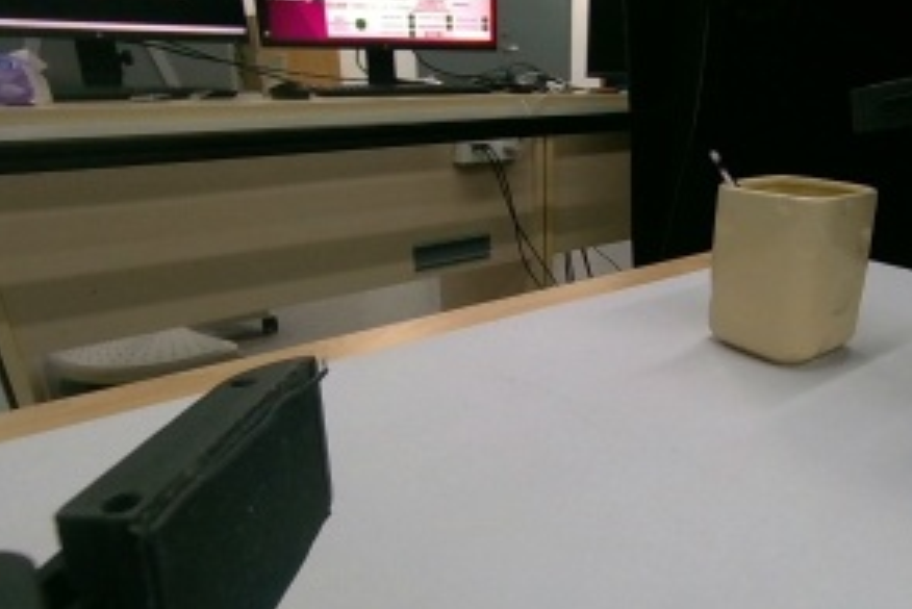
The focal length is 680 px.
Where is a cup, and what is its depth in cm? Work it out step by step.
Position in the image: (791, 248)
Edge pixels: (712, 259), (864, 279)
Apparent span = √((864 − 712)² + (279 − 259)²) = 153 px
Physical span ≈ 9.9 cm
Depth = focal length × physical span ÷ apparent span = 680 × 9.9 ÷ 153 = 44.0 cm
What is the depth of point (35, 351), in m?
1.228
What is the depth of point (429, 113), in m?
1.447
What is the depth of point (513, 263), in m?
1.819
